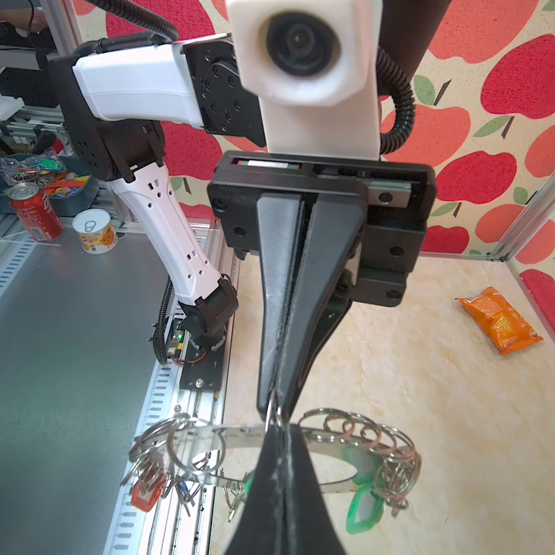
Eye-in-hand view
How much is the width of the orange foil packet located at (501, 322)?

82 millimetres, roughly.

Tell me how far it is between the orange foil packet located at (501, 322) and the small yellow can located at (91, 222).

899 millimetres

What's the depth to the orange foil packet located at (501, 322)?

Approximately 645 millimetres.

